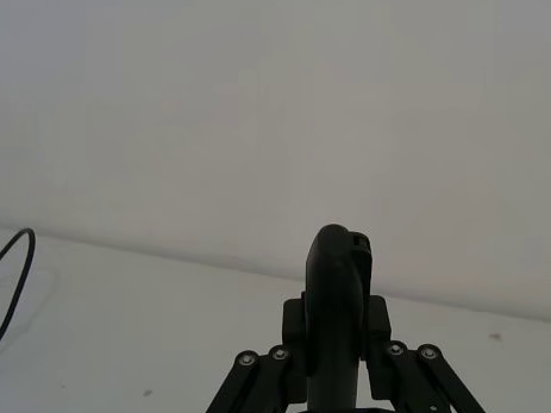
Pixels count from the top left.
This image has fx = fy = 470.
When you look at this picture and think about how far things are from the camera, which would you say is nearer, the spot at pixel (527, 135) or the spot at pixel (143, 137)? the spot at pixel (527, 135)
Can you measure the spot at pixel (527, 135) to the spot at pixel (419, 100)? 9.6 centimeters
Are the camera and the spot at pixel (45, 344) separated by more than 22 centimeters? yes
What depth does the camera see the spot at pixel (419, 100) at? 39.6 centimeters
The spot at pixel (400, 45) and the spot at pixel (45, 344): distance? 38.5 centimeters
